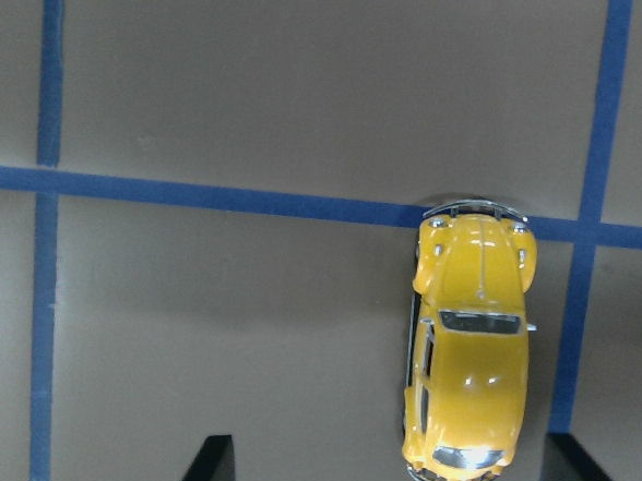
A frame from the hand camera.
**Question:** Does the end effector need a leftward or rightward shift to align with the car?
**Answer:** right

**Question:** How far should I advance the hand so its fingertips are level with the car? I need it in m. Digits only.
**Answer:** 0.030

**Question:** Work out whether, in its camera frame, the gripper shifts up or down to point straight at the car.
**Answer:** up

